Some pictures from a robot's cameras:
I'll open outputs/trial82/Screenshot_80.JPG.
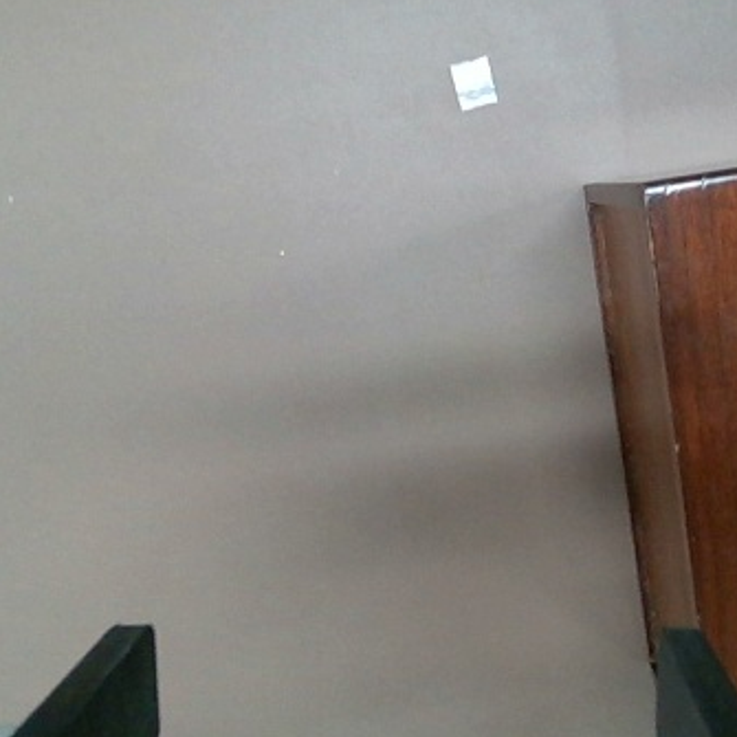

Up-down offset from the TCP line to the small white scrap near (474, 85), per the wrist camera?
Should be 18.0 centimeters up.

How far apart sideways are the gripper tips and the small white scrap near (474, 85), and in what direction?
From here, 1.7 centimeters to the right.

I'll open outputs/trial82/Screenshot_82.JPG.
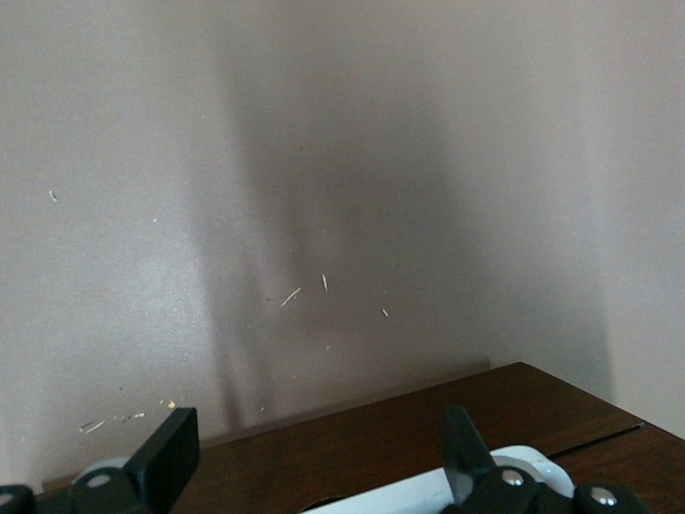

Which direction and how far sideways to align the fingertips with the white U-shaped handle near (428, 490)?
Looks like 4.1 centimeters to the right.

